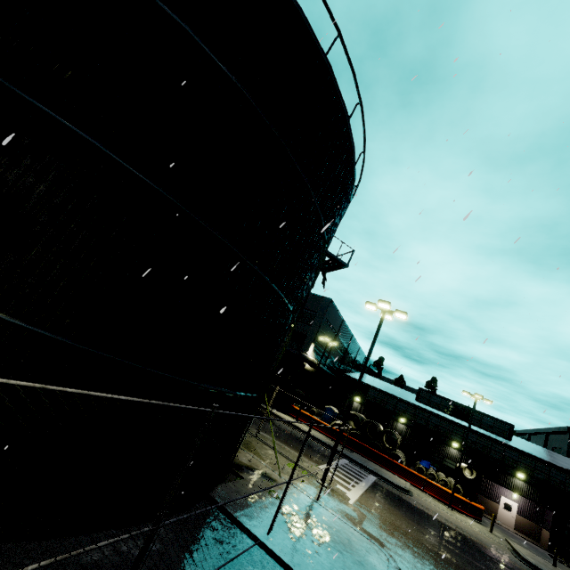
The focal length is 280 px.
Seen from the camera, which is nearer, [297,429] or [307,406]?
[297,429]

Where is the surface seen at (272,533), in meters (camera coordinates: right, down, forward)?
(-0.35, 6.72, 7.73)

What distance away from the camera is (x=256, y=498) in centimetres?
923

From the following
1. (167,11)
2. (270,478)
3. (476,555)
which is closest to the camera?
(167,11)

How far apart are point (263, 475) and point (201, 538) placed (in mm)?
5431

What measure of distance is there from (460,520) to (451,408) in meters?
17.5

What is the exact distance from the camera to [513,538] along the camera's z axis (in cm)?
2539

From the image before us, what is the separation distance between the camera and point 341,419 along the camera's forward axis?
1540 inches

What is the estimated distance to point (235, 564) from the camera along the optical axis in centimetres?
618

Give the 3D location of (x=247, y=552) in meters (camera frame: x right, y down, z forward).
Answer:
(-0.89, 6.31, 6.72)

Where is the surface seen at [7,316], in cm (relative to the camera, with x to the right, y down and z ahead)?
(-419, 48, 430)

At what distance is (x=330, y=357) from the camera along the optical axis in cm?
4356

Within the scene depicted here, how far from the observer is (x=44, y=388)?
2.32m

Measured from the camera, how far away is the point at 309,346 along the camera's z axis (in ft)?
116

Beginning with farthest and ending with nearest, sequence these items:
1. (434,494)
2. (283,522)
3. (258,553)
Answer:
(434,494), (283,522), (258,553)

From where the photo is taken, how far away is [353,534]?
1003cm

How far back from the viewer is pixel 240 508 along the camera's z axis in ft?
26.9

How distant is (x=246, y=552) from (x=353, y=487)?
12.9 m

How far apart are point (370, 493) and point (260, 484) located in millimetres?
11207

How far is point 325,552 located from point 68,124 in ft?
38.5

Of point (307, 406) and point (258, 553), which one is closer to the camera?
point (258, 553)

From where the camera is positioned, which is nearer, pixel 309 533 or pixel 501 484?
pixel 309 533

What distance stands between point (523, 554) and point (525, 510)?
1473cm
